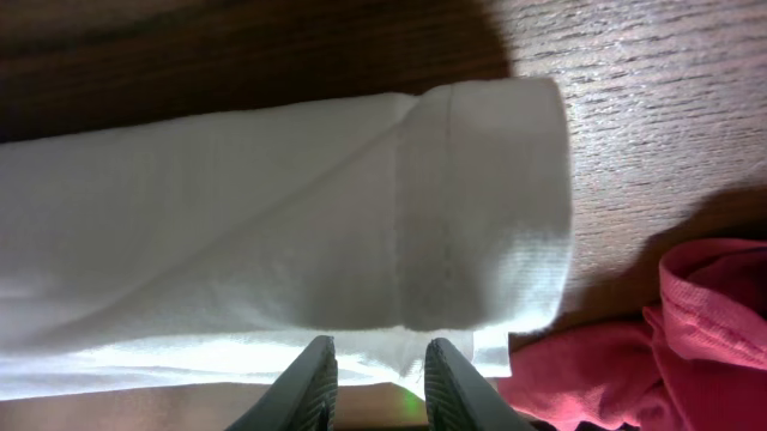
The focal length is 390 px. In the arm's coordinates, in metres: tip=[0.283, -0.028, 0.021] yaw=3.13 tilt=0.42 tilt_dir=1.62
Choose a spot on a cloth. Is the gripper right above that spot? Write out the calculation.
Cloth: at (666, 372)
Going straight down, the gripper lands at: (377, 250)
Error right in the picture ≈ 0.099 m
Error up in the picture ≈ -0.042 m
Picture right, in the arm's axes = (cos(yaw), sin(yaw)) = (cos(3.13), sin(3.13)) = (-1.000, 0.012)
Picture up, in the arm's axes = (-sin(yaw), cos(yaw)) = (-0.012, -1.000)
Move = error right × picture right + error up × picture up = 0.099 × (-1.000, 0.012) + (-0.042) × (-0.012, -1.000) = (-0.098, 0.043) m
Target = tip + move = (0.283, -0.028) + (-0.098, 0.043) = (0.185, 0.015) m
Distance to move = √((-0.098)² + 0.043²) = 0.107 m
Lined up (within 0.02 m)? 0.107 ≥ 0.02, so no
